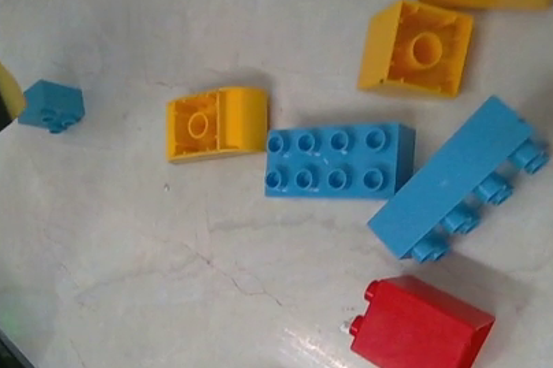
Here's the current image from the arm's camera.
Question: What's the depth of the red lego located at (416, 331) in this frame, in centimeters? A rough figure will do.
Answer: 20 centimeters from the camera.

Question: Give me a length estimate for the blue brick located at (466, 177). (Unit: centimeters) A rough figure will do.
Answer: around 6 centimeters

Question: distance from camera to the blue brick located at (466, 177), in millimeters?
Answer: The blue brick located at (466, 177) sits about 187 millimeters away.

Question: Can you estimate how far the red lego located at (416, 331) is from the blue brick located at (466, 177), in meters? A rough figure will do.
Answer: Straight line: 0.06 meters.

